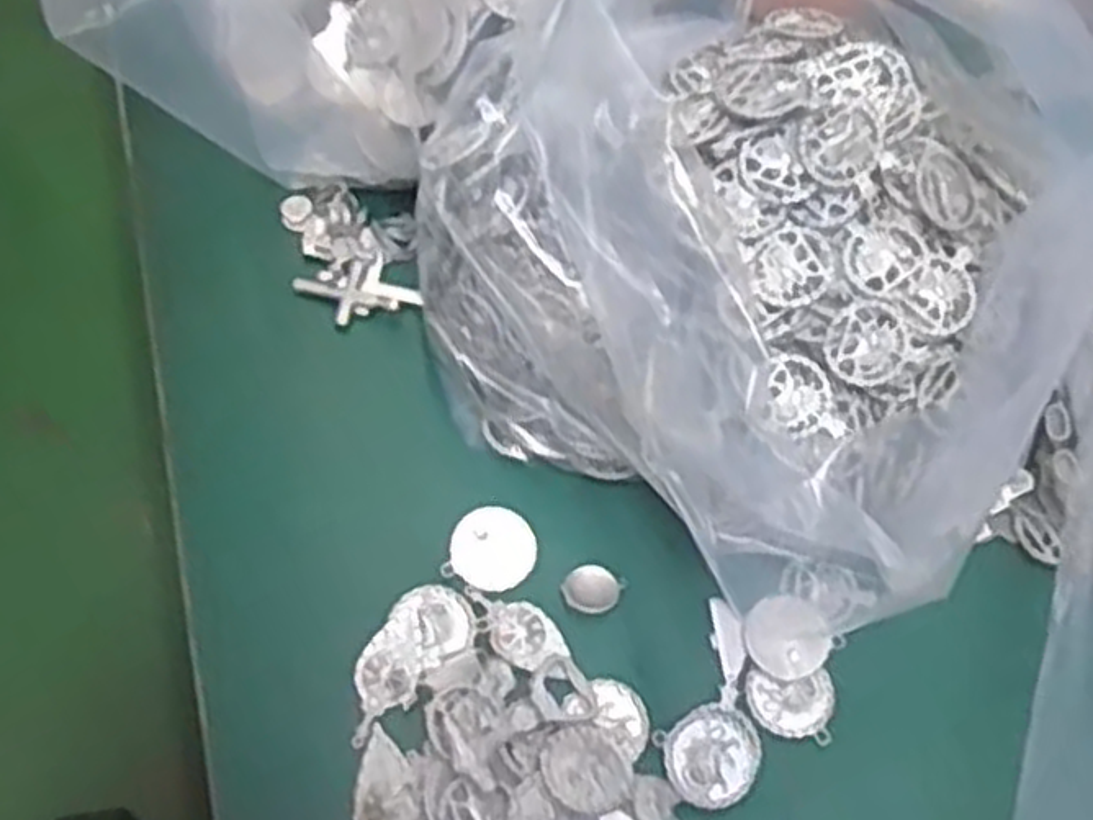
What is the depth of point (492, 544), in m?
0.507
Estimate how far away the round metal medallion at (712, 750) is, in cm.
47.6
